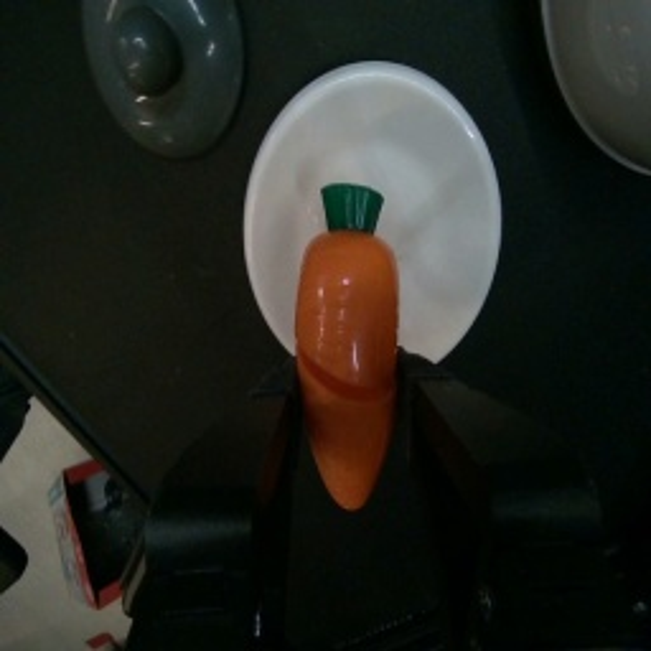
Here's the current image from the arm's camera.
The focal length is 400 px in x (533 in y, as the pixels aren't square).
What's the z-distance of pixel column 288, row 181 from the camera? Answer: 21.7 cm
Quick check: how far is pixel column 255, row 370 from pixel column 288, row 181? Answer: 10.6 cm
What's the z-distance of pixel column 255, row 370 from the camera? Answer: 27.8 cm
